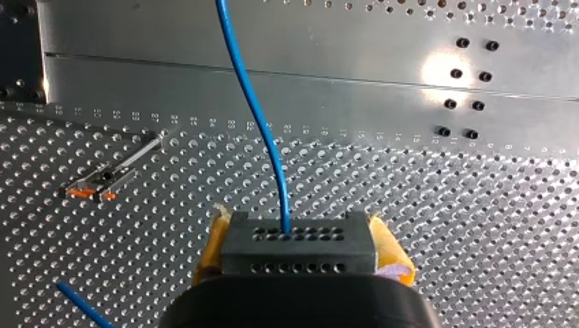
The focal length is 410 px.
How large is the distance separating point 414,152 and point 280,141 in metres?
0.146

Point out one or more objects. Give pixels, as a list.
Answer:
- connector (297, 242)

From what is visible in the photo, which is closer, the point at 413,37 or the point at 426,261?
the point at 413,37

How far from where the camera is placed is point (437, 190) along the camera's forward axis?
46.2 centimetres

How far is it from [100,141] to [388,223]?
13.02 inches

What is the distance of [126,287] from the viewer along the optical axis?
0.499 metres

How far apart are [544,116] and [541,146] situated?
1.30 inches

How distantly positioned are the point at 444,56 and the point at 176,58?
10.63 inches

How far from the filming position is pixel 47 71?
418 millimetres

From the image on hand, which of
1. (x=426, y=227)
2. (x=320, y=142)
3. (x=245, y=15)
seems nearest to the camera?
(x=245, y=15)

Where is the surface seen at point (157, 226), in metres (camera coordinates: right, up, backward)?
(-0.154, -0.058, -0.476)

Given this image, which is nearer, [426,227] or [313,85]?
[313,85]

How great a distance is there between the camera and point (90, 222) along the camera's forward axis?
47.0 centimetres

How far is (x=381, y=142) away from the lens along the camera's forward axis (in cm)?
44.4

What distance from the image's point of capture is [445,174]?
0.456 meters

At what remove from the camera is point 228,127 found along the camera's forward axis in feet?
1.436

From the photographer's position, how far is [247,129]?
1.439 feet

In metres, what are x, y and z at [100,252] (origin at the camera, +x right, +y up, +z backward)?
(-0.223, -0.089, -0.482)
